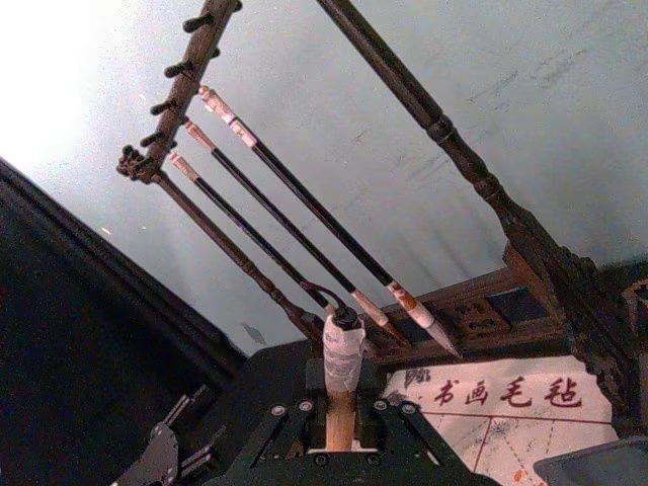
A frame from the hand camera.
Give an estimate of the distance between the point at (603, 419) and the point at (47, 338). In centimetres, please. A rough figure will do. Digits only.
99
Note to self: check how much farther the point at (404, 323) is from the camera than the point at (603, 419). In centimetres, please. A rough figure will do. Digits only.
9
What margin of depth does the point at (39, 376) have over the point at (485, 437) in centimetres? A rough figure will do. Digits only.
54
